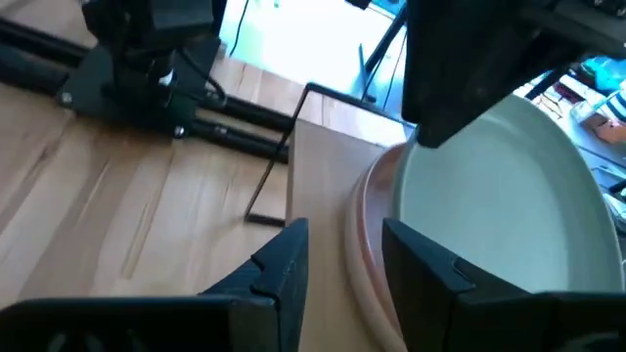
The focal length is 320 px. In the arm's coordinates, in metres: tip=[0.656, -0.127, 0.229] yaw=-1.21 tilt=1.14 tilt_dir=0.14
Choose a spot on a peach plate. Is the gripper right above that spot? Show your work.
Peach plate: pixel (361, 243)
Spot straight below the gripper: below the image
Offset right in the image ~ 0.038 m
Offset up in the image ~ 0.030 m
Image right, in the arm's axes = (cos(yaw), sin(yaw)) = (cos(-1.21), sin(-1.21)) = (0.353, -0.936)
Image up, in the arm's axes = (-sin(yaw), cos(yaw)) = (0.936, 0.353)
Move = offset right * image right + offset up * image up = 0.038 * (0.353, -0.936) + 0.030 * (0.936, 0.353) = (0.041, -0.025) m
Goal = tip + move = (0.656, -0.127) + (0.041, -0.025) = (0.697, -0.152) m
Distance to move = sqrt(0.041**2 + (-0.025)**2) = 0.048 m
Lined up (within 0.02 m)? 0.048 >= 0.02, so no
